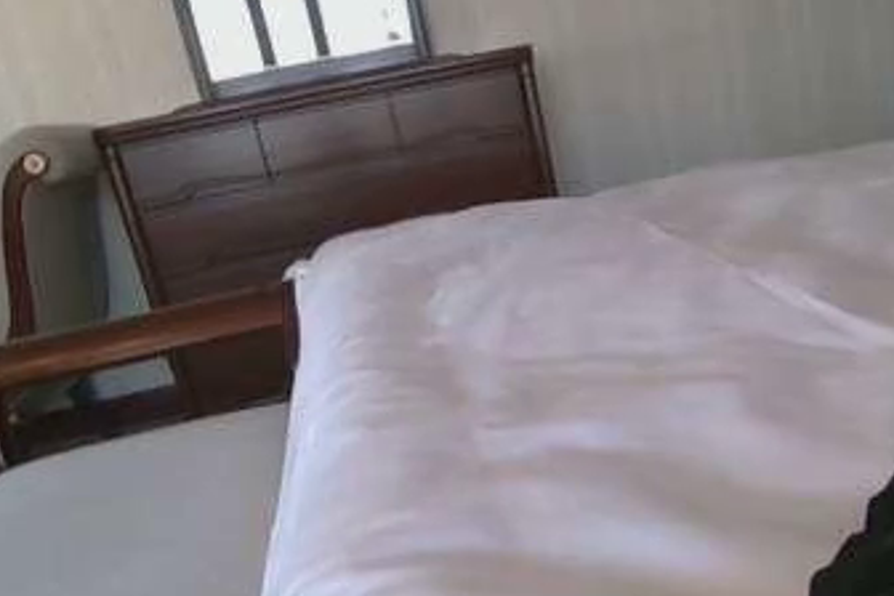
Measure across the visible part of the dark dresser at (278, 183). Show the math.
Real span ≈ 112.2 cm
Endpoints: (126, 218), (541, 125)
Span in the image = √((541 − 126)² + (218 − 125)²) = 425 px
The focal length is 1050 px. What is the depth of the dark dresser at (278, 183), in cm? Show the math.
Distance = focal length × real span / span in the image = 1050 × 112.2 / 425 = 277.2 cm
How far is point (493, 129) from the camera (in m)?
2.85
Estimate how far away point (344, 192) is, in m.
2.80
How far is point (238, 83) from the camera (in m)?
3.09
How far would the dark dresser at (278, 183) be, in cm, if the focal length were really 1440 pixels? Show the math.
Distance = focal length × real span / span in the image = 1440 × 112.2 / 425 = 380.2 cm
